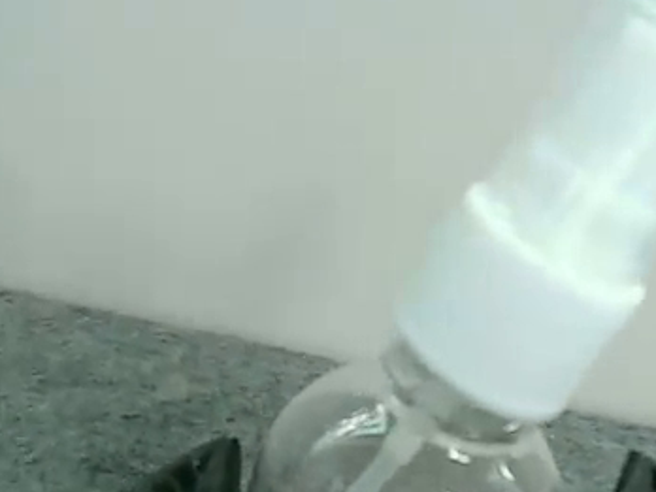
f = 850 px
**Question:** how far away is the surface at (404,146) from the camera in this shot
**Answer:** Estimated at 25 cm.

**Question:** Out of the surface at (577,14) and the surface at (270,274), which is closer in?
**Answer:** That's the surface at (577,14).

**Question:** how far away is the surface at (17,315) from the camera in this shot
**Answer:** Maybe 27 cm.

**Question:** From this vantage point, how far off is the surface at (319,232)?
**Answer:** The camera is 26 cm from the surface at (319,232).

**Question:** Between the surface at (404,146) and the surface at (17,315), what's the distance?
**Answer:** I get 14 cm.

